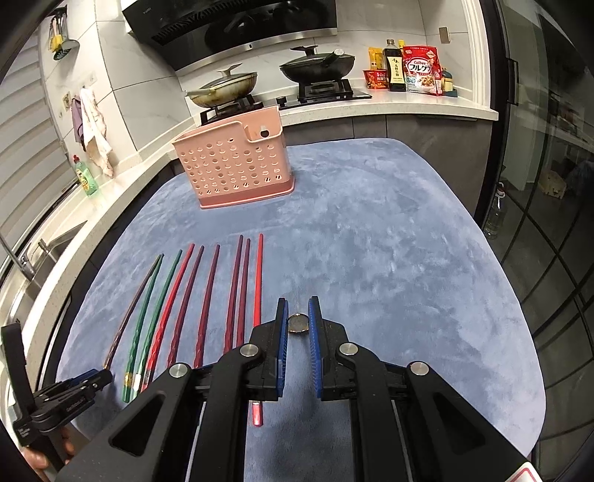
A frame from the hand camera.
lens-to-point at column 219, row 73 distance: 94.2 cm.
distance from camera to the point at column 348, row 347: 7.5 cm.
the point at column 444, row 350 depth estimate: 16.2 cm.
